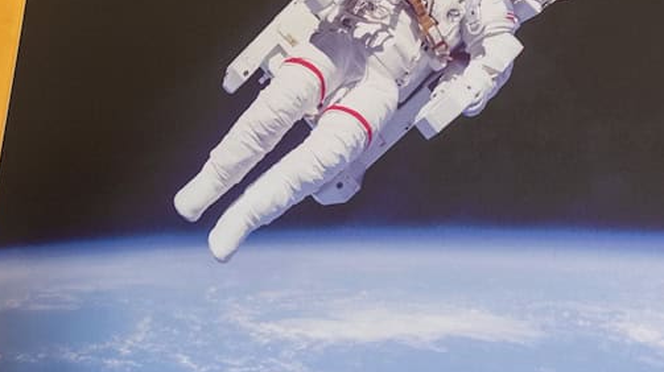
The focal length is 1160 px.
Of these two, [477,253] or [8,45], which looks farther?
[8,45]

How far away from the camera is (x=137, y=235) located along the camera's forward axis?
2428 millimetres

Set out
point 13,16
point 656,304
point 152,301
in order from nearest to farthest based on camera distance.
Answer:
point 656,304 → point 152,301 → point 13,16

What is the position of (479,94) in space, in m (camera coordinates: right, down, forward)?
(0.28, -0.17, 2.24)

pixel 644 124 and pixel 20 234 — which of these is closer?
pixel 644 124

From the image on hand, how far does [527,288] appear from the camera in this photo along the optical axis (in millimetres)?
2069

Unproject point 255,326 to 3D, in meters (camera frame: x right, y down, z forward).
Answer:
(-0.15, 0.28, 2.26)

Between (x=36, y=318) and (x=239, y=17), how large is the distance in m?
0.79

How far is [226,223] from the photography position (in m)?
2.35

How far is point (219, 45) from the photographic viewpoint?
2502 mm

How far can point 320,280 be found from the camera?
2.24m

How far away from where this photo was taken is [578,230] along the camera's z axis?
2.07 m

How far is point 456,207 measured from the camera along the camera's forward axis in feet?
7.14

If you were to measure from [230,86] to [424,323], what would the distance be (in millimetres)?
684

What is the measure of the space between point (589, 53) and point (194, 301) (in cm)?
89

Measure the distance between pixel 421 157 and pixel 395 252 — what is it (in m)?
0.19

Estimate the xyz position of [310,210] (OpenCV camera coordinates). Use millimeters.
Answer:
(-42, 48, 2296)

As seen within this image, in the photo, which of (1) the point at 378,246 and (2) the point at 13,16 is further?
(2) the point at 13,16

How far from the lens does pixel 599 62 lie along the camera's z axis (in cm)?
216

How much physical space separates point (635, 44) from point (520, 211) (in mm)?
359

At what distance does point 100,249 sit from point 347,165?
0.58 m

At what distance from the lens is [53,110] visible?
2.63 meters

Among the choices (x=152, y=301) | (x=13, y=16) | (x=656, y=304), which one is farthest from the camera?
(x=13, y=16)
